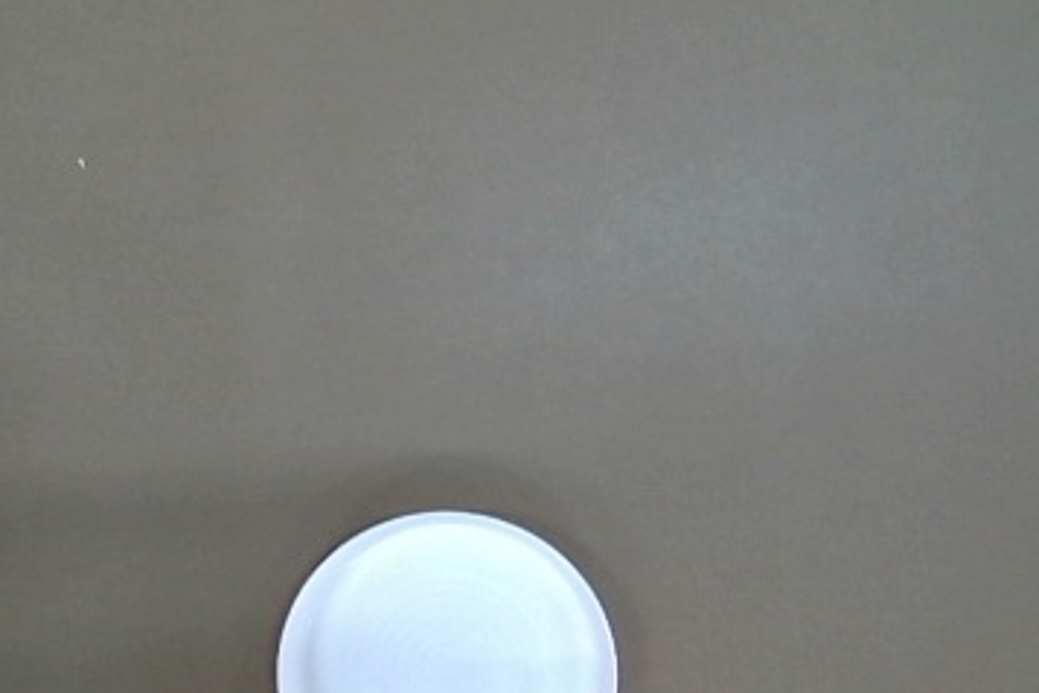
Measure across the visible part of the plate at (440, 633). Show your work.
Physical span ≈ 18.5 cm
Edges: (277, 676), (615, 676)
Span in pixels = 615 - 277 = 338 px
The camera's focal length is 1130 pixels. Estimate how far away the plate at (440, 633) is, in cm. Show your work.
Distance from the camera = focal length · physical span / span in pixels = 1130 · 18.5 / 338 = 61.8 cm
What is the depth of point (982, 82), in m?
0.578
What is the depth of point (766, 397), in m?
0.604
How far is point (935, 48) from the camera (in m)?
0.576
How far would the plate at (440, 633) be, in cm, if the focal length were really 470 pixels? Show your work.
Distance from the camera = focal length · physical span / span in pixels = 470 · 18.5 / 338 = 25.7 cm
